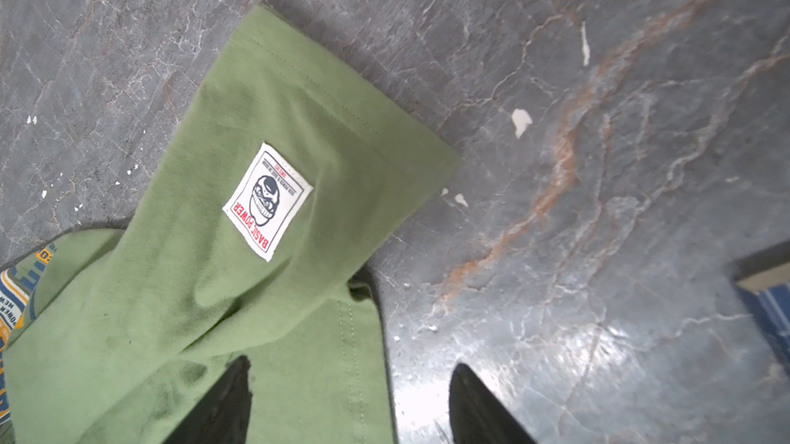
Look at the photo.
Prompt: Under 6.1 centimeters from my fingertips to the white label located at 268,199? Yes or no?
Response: No.

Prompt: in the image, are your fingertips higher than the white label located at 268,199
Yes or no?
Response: No.

